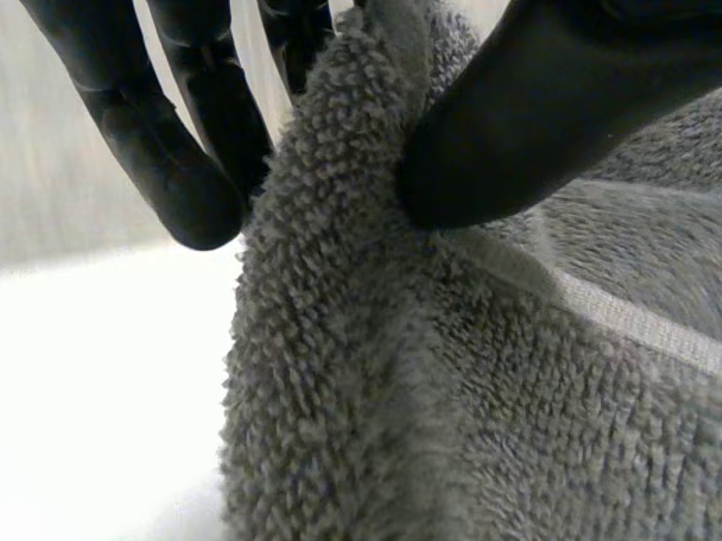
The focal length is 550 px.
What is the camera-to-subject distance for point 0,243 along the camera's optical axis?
53.0 centimetres

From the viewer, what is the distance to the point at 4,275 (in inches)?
21.30

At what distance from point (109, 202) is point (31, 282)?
11.2 centimetres

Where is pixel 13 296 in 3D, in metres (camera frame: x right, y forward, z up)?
(-0.341, 0.536, -0.025)

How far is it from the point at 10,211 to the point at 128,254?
114 mm

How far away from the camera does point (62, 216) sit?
1.774 feet

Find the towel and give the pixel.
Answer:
(473, 385)

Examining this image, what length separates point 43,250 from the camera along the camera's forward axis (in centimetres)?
54.5

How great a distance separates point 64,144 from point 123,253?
121 millimetres

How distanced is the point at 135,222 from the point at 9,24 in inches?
8.16

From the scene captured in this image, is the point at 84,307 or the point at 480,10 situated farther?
the point at 480,10

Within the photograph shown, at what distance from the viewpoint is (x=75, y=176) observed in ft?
1.749

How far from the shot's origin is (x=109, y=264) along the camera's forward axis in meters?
0.569

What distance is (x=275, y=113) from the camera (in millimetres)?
578

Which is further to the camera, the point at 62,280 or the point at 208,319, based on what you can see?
the point at 62,280

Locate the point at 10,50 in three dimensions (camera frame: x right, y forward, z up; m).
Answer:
(-0.315, 0.482, 0.198)

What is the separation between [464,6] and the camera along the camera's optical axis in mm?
604

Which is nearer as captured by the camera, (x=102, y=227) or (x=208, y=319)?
(x=208, y=319)
